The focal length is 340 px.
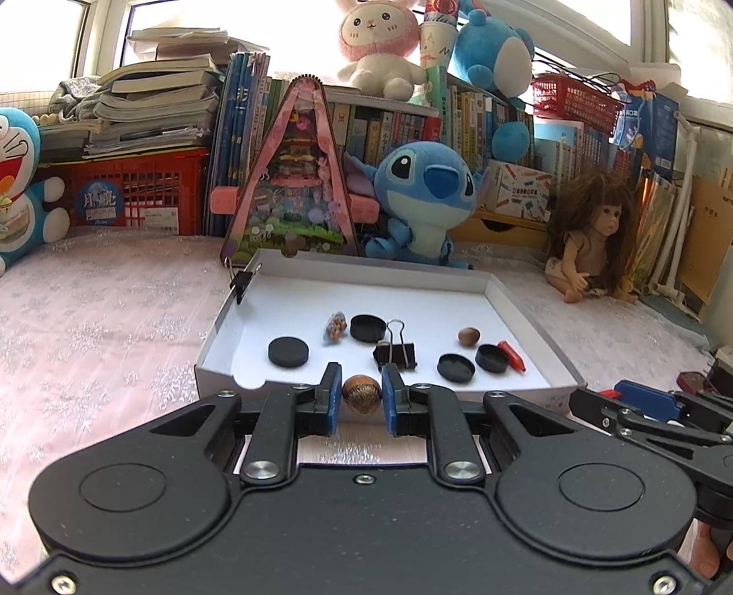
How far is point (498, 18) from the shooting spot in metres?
0.553

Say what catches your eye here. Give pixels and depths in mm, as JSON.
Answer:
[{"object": "brown nut", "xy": [468, 337], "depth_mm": 328}, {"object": "pink snowflake tablecloth", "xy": [106, 321], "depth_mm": 261}, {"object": "white cardboard tray", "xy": [527, 316], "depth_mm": 352}, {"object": "patterned shell", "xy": [336, 326], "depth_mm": 305}, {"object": "small brown ridged shell", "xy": [362, 395], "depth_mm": 128}, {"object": "pink triangular toy house", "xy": [293, 183], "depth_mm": 415}]

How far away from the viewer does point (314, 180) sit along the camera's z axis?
1.366ft

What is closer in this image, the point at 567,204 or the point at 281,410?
the point at 281,410

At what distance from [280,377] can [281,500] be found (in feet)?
0.679

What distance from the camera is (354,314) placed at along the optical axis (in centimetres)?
35.6

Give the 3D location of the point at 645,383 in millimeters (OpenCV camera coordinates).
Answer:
(346, 117, 302)

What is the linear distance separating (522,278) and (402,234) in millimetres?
239

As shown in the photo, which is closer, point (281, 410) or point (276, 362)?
point (281, 410)

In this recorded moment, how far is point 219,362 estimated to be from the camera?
23.1cm

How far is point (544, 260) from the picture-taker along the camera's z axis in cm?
60.0

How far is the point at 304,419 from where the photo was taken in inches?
3.74

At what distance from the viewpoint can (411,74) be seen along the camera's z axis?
52.9cm

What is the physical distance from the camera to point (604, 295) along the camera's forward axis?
0.535 meters

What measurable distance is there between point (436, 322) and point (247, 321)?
0.197m

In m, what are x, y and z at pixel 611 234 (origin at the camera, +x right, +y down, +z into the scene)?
(0.458, -0.100, 0.507)

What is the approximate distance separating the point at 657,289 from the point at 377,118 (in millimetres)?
769

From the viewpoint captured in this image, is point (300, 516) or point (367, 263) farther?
point (367, 263)
